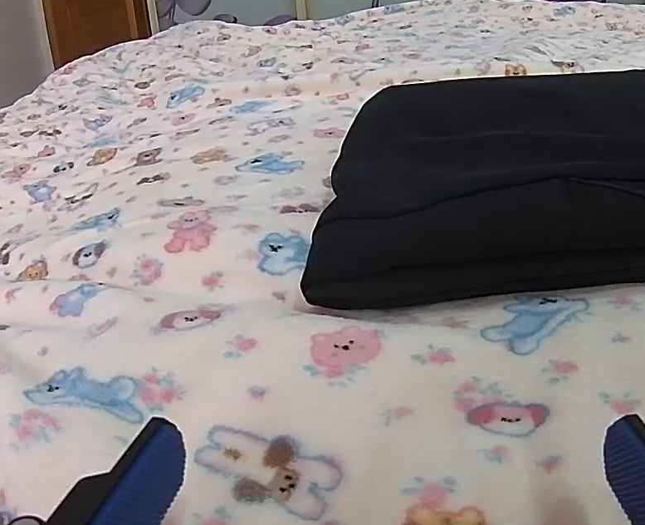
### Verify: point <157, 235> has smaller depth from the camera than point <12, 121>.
yes

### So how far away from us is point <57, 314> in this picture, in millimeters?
242

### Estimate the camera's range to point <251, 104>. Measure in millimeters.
524

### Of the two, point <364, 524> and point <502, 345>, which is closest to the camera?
point <364, 524>

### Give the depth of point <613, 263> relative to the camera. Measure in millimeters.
191

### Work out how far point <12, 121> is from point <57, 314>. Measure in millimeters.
558

